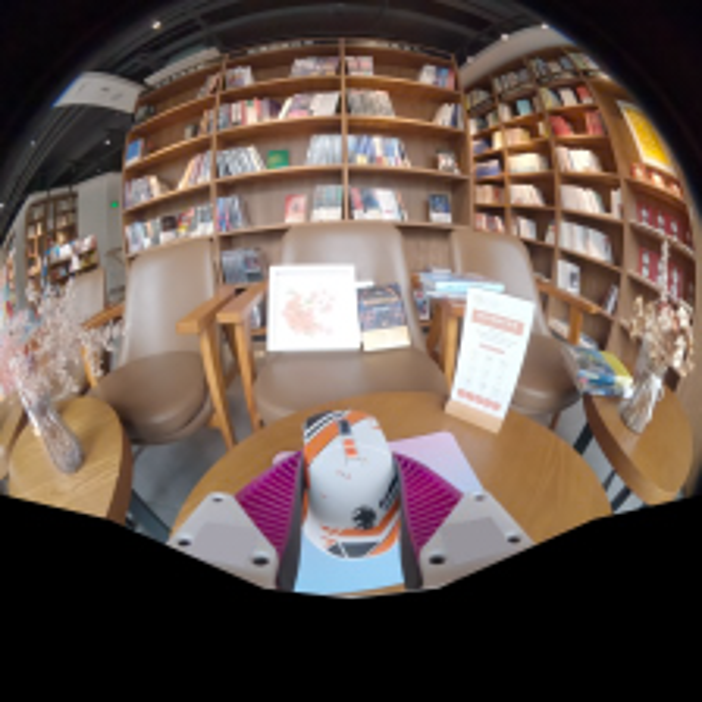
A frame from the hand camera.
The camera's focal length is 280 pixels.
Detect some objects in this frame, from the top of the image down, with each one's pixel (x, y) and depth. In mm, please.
- green book: [277, 158], 1471 mm
- dark blue book: [493, 167], 2340 mm
- white framed picture: [311, 308], 853 mm
- colorful magazine: [380, 311], 870 mm
- brown leather chair: [286, 383], 683 mm
- brown leather chair: [164, 383], 674 mm
- brown leather chair: [543, 387], 638 mm
- round wooden side table: [534, 474], 292 mm

